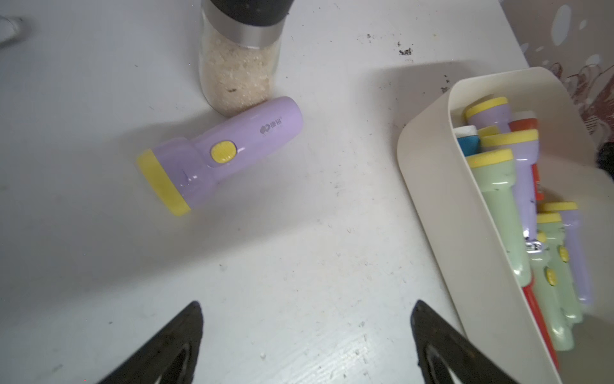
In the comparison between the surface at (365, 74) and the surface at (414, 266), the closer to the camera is the surface at (414, 266).
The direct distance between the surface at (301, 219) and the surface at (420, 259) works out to 14.3cm.
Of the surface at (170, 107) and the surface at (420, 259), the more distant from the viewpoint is the surface at (420, 259).
